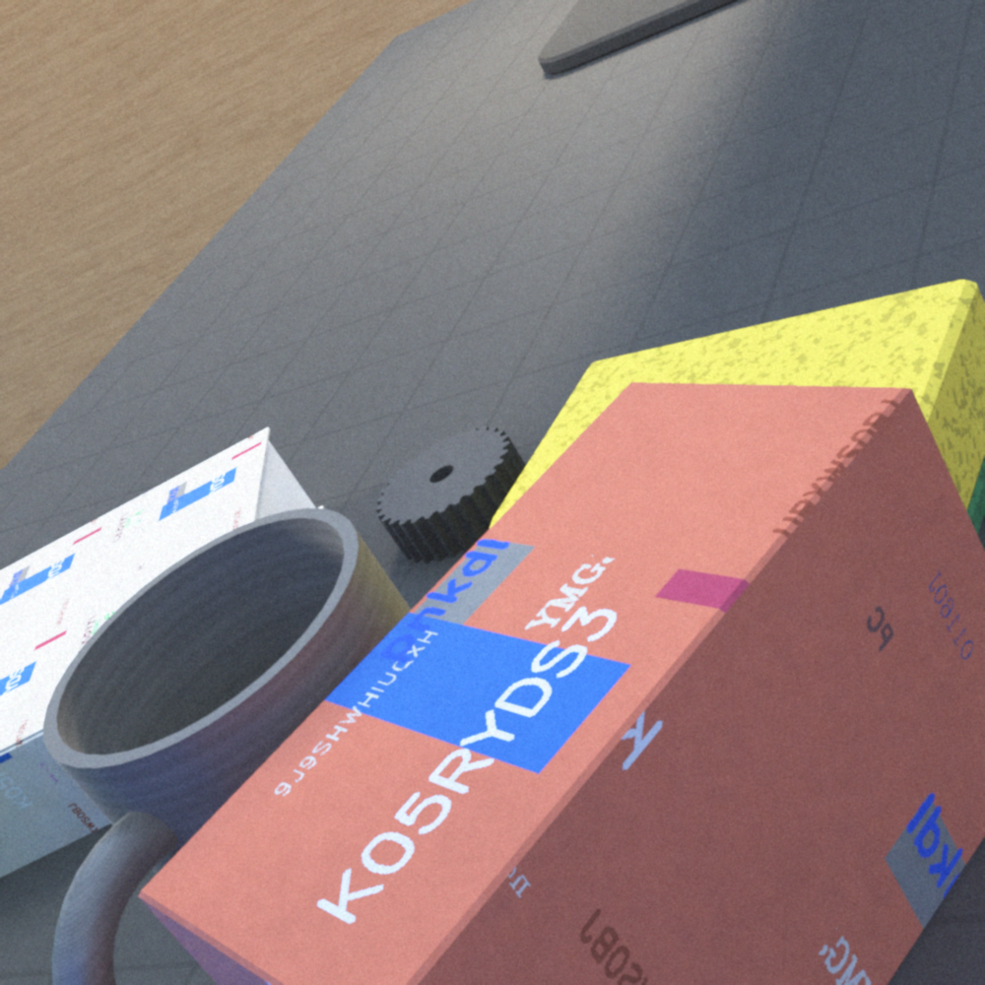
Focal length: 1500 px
the gear at column 449, row 493 depth:
430 mm
farther one between point column 123, row 976 and point column 517, row 307:
Point column 517, row 307
point column 558, row 623 depth value:
232 mm
point column 446, row 568 z distance from camera:
429 mm
point column 844, row 901 / point column 558, row 623 distance:
63 mm
point column 117, row 851 distance to camera:
251 mm
point column 844, row 901 depth value:
235 mm
